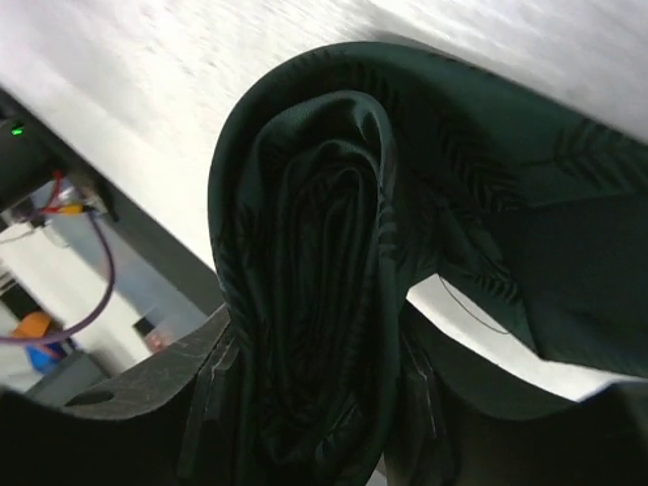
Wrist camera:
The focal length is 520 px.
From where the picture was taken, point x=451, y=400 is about 0.069 m away.
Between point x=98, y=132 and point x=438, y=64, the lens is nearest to point x=438, y=64.
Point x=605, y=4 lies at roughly 0.082 m from the camera.
